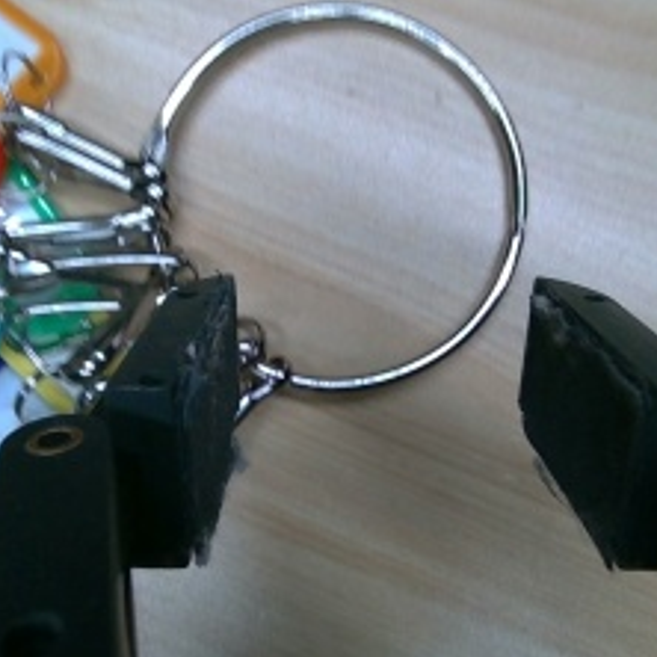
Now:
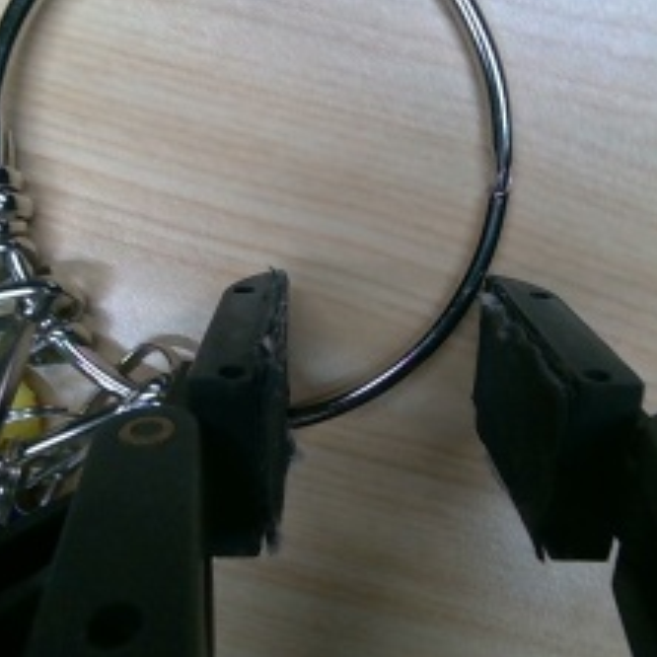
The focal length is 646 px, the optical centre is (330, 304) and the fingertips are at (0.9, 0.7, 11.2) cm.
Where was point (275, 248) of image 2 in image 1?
[346, 267]
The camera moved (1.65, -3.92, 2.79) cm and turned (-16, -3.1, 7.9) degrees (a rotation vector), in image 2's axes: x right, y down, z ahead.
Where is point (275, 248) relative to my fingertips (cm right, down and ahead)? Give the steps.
Match in image 1: (346, 267)
Lens distortion: small
Without the rotation = (346, 267) rotated by (16, 3.1, -7.9) degrees = (365, 74)
Disparity in y = 74 - 248 = -174 px
Pixels from centre = 74 - 304 = -230 px
Depth = (focal length * move down - pixels from centre * move ahead) / disparity = (646 * (-3.92) - (-230) * 2.79) / (-174) = (-2532.32 - (-641.7)) / (-174) = -1890.62 / (-174) = 10.9 cm
Right of the camera = (x - centre x) * depth / focal length = (275 - 330) * 10.9 / 646 = -0.9 cm
Down from the camera = (y - centre y) * depth / focal length = (248 - 304) * 10.9 / 646 = -0.9 cm
Offset = (right, down, depth) - fingertips = (-0.9, -0.9, 10.9) - (0.9, 0.7, 11.2) = (-1.8, -1.6, -0.3) cm
Between the fingers? maybe
